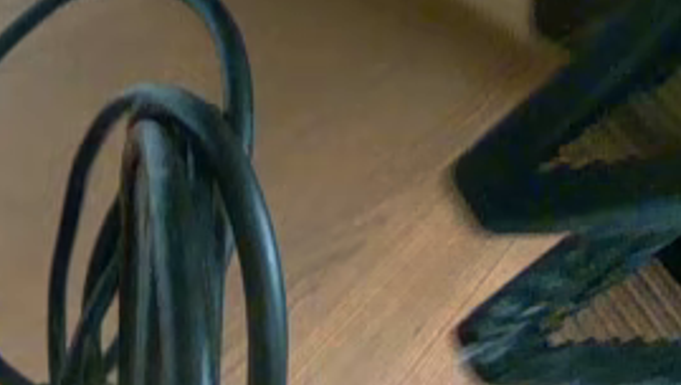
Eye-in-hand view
**Question:** How far does the camera sit from the point at (649, 148) (cm)?
**Answer:** 14.2

**Question:** Compute the depth of the point at (381, 13) in camera coordinates. Give it in cm.
**Answer:** 81.2

**Question:** how far between the point at (649, 148) and the point at (383, 355)
Give it in cm.
**Answer:** 36.8

**Question:** For this image, is the point at (537, 110) less than 6 cm away from the camera? (Y/N)
**Answer:** N.

**Question:** The point at (383, 355) vs the point at (449, 127): is the first one nearer the camera? (Y/N)
**Answer:** Y.

**Question:** Tell me how far into the scene the point at (583, 254) sits, measured from the camera. Give it in cm.
**Answer:** 18.7

**Question:** Estimate depth: the point at (3, 173). Give it in cm.
**Answer:** 47.9

